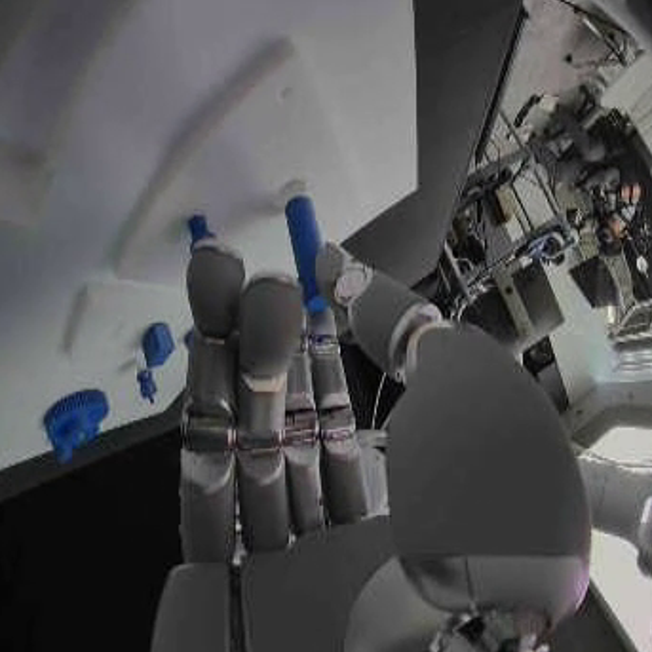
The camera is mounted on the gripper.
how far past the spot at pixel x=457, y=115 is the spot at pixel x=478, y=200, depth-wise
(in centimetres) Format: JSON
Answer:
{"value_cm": 94.4}
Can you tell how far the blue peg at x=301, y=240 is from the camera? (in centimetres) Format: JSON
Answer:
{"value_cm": 13.1}
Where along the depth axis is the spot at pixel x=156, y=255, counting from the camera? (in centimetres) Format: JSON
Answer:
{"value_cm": 11.9}
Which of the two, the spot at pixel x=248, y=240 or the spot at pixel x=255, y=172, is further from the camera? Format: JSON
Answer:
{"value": "spot at pixel x=248, y=240"}
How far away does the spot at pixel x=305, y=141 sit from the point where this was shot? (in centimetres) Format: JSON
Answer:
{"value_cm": 11.6}
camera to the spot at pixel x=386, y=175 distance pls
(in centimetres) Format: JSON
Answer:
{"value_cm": 17.4}
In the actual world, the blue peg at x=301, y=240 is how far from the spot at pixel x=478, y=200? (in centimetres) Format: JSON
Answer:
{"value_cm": 131.4}
